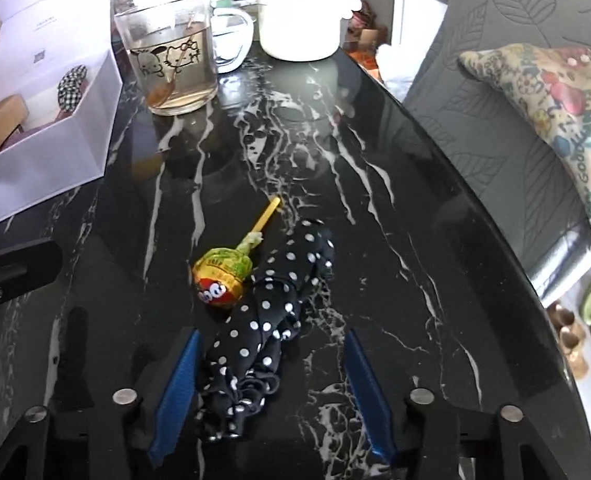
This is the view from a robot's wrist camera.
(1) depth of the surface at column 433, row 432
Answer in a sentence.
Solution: From the viewpoint of this photo, the surface at column 433, row 432 is 0.059 meters away.
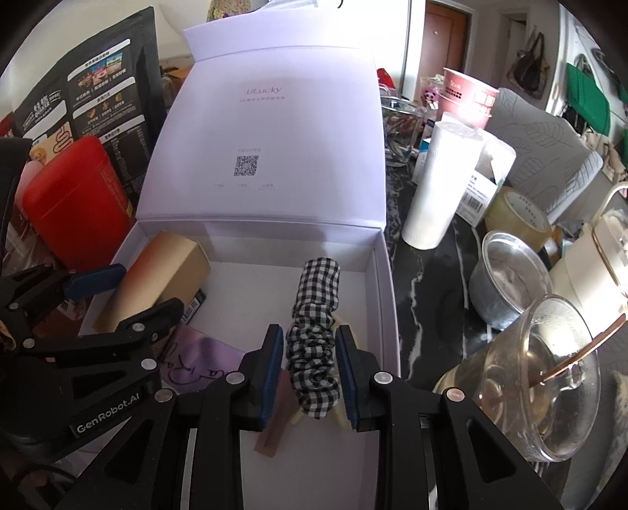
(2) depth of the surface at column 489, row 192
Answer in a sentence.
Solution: From the viewpoint of this photo, the surface at column 489, row 192 is 0.218 meters away.
